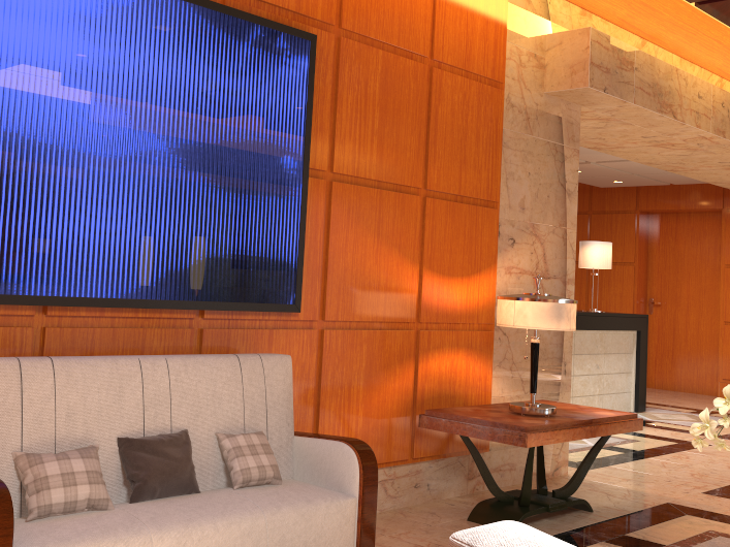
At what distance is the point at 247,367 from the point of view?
165 inches

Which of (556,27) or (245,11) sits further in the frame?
(556,27)

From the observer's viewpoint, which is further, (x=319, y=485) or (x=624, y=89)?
(x=624, y=89)

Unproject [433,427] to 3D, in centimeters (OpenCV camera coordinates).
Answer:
(38, 86, 519)

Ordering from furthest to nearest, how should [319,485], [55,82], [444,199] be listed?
[444,199] > [319,485] > [55,82]

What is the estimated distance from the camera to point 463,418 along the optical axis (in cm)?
509

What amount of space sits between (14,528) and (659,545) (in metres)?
3.36

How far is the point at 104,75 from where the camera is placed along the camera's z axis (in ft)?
12.6

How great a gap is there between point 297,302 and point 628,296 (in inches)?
408

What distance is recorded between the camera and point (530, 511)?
5177mm

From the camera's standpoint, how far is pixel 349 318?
505 cm

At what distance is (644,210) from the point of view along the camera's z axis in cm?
1395

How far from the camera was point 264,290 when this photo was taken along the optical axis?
453 cm

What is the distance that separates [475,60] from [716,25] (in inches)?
155

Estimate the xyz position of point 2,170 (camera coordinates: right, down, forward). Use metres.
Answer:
(-1.42, -0.40, 3.53)

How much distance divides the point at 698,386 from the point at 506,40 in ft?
29.8

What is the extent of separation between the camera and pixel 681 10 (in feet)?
26.5

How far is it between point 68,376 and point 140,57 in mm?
1421

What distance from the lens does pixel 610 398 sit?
10.5 meters

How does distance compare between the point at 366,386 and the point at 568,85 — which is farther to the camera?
the point at 568,85

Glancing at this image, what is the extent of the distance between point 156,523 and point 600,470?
4540mm

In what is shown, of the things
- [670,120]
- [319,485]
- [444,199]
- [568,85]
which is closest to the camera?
[319,485]

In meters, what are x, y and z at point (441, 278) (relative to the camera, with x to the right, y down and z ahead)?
(0.47, 0.03, 5.63)
